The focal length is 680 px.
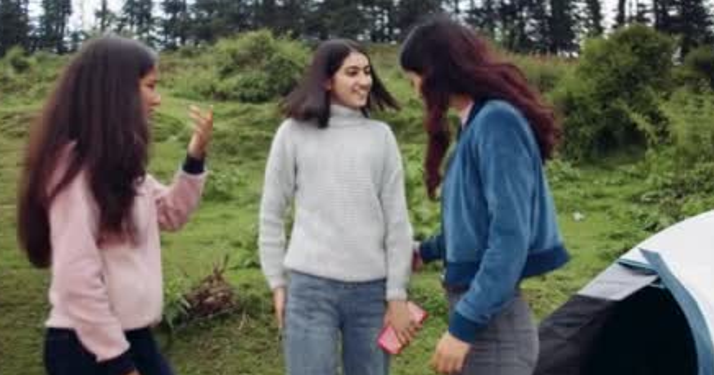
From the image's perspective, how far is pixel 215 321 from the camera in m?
4.60

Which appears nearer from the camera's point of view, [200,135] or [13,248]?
[200,135]

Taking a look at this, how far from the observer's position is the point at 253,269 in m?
5.45

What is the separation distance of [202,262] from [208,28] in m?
26.8

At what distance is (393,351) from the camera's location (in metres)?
2.26

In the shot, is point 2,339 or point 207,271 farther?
point 207,271

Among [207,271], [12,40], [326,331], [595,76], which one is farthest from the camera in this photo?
[12,40]

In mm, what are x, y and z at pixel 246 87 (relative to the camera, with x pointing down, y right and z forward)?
(-1960, -2168, 13204)

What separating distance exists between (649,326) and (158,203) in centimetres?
255

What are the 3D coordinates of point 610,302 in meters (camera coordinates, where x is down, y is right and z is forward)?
(0.49, 1.09, 2.95)

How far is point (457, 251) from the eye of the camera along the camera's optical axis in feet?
6.26

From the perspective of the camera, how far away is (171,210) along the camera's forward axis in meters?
2.06

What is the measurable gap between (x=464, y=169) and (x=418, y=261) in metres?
0.67

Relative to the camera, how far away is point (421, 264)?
8.17 ft

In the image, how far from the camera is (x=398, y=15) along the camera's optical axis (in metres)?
30.9

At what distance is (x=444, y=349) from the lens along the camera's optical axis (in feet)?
5.95

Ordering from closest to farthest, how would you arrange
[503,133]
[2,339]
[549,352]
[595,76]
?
[503,133] < [549,352] < [2,339] < [595,76]

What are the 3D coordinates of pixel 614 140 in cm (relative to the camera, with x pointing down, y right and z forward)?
(-75, 404, 1068)

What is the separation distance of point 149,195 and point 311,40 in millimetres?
26807

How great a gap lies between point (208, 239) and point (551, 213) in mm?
4825

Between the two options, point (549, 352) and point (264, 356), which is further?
point (264, 356)

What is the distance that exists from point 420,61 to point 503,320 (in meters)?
0.77

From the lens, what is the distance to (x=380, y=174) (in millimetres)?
2404
